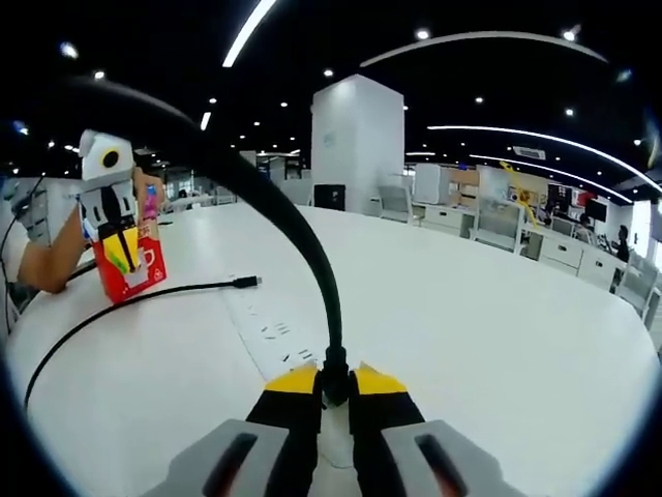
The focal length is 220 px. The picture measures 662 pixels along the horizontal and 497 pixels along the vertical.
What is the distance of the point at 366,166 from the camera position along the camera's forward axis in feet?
8.581

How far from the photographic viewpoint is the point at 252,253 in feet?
1.323

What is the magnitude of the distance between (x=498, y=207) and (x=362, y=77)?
239.7 cm

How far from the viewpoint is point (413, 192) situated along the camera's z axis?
206.0 centimetres

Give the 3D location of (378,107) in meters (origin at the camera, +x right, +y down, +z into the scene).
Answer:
(0.615, -2.138, 2.414)

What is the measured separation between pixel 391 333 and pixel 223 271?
0.259 meters

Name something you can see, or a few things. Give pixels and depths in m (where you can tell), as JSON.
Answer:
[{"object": "red box", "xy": [117, 286]}, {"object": "plug", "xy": [333, 376], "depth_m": 0.105}]

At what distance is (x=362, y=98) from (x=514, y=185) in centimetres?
587.7

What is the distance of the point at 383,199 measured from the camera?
7.856 feet

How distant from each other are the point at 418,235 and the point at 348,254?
0.281m

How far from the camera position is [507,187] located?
193.89 inches

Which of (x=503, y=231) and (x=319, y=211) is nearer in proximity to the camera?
(x=319, y=211)

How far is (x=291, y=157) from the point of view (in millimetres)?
5115

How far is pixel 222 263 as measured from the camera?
0.345 metres

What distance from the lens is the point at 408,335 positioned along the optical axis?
18.4 centimetres

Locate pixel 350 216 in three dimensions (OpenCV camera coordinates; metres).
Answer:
(0.066, -0.179, 0.848)

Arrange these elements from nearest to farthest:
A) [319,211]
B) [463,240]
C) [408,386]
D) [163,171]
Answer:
1. [408,386]
2. [463,240]
3. [319,211]
4. [163,171]

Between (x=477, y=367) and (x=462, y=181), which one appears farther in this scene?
(x=462, y=181)
